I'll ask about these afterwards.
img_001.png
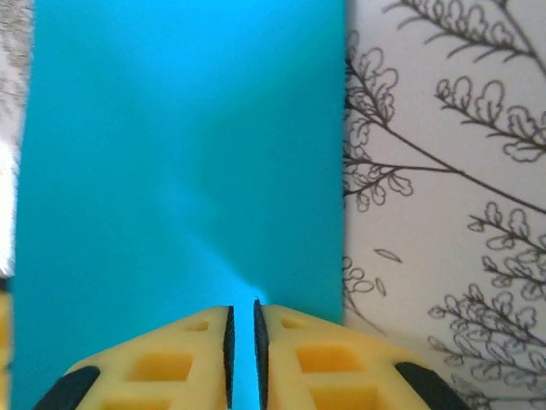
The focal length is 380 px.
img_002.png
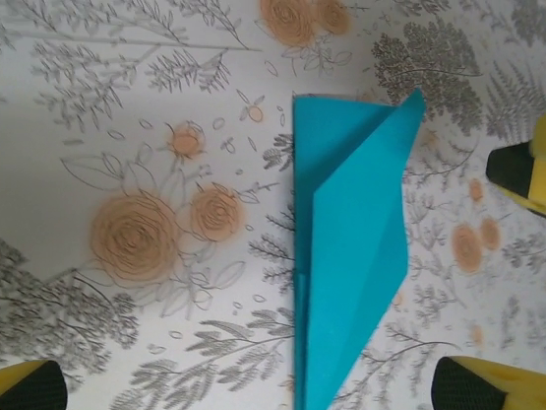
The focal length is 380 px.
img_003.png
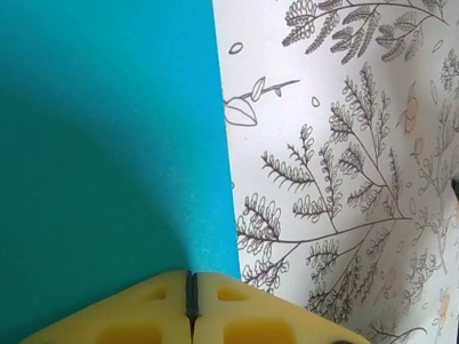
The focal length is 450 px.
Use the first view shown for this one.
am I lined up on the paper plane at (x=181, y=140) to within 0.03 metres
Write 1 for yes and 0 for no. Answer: 0
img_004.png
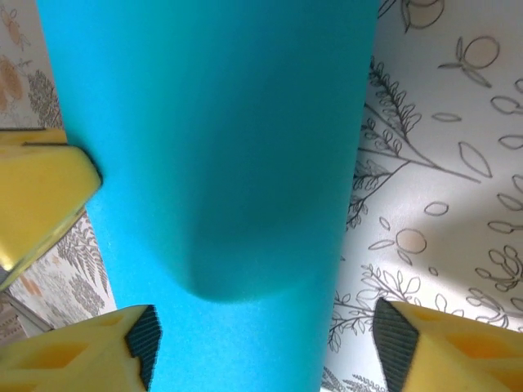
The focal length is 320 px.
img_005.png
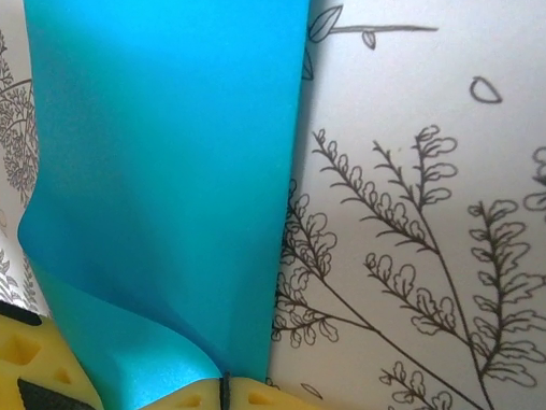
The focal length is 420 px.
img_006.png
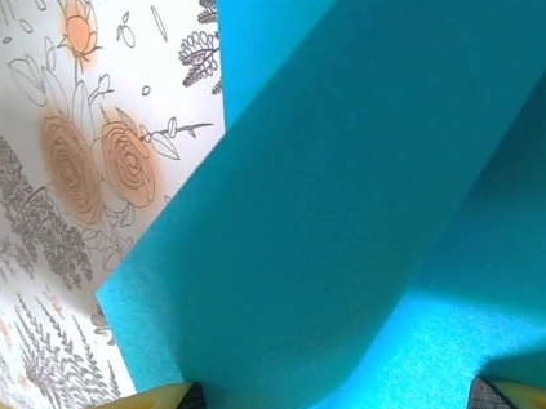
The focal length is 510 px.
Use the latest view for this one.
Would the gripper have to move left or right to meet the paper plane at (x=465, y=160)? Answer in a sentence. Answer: To line up with the paper plane at (x=465, y=160), the gripper must shift right.
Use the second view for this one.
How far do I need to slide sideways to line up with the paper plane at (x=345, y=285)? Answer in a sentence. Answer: The sideways correction needed to align the end effector with the paper plane at (x=345, y=285) is 0.057 metres to the right.
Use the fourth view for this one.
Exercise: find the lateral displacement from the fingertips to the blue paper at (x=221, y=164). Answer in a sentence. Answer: Compared with the fingertips, the blue paper at (x=221, y=164) sits off to the side by 0.013 metres to the left.
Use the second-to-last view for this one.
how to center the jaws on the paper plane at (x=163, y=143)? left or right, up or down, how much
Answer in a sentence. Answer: The end effector points straight at the paper plane at (x=163, y=143) after shifting 0.013 metres to the left and 0.052 metres up.
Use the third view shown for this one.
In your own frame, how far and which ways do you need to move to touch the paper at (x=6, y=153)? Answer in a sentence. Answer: The end effector reaches the paper at (x=6, y=153) with its fingertips after moving 0.027 metres to the left, 0.041 metres up and 0.014 metres back.
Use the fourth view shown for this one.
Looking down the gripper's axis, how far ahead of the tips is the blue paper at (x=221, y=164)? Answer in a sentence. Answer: Along the gripper's pointing direction, the blue paper at (x=221, y=164) lies ahead of the fingertips by 0.013 metres.
